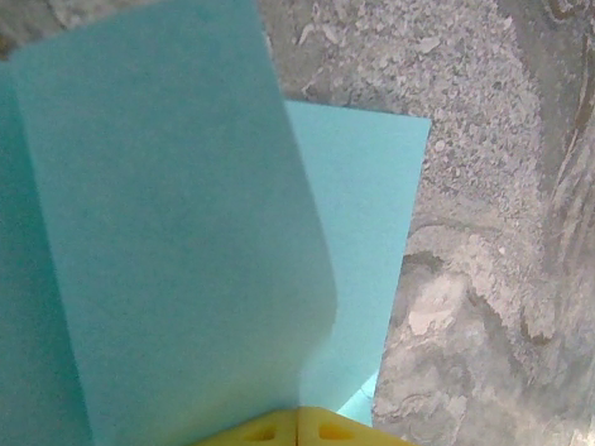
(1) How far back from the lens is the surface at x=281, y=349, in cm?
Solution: About 8.1 centimeters from the camera.
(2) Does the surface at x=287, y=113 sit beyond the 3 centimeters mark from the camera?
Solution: yes
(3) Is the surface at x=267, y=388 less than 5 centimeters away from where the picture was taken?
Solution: no
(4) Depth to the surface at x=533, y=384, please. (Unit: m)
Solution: 0.185 meters or so.
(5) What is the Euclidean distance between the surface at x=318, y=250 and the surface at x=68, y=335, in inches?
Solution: About 1.6 inches, straight-line.
